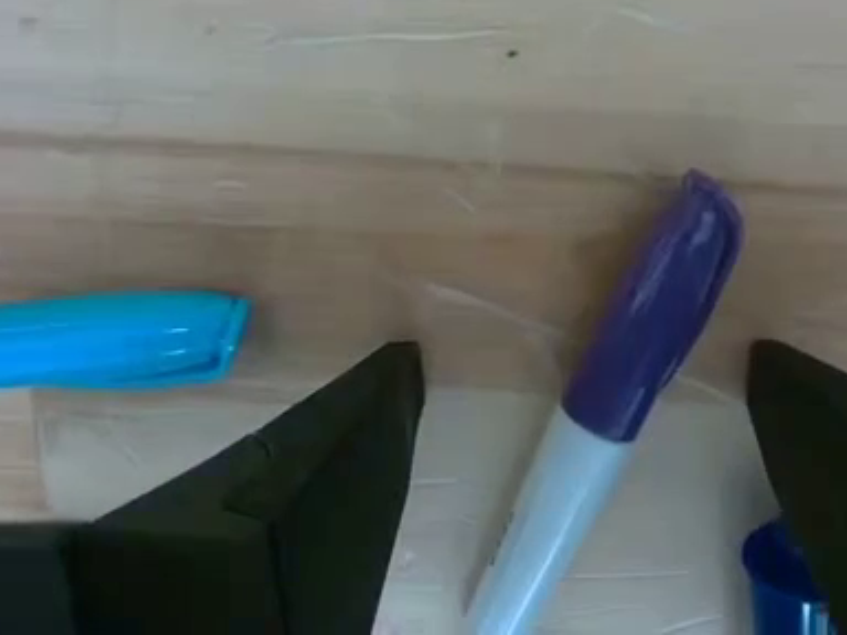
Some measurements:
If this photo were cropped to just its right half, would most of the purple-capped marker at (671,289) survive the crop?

yes

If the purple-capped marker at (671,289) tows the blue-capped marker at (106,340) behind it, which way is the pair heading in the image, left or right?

right

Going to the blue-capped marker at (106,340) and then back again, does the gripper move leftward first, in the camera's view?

yes

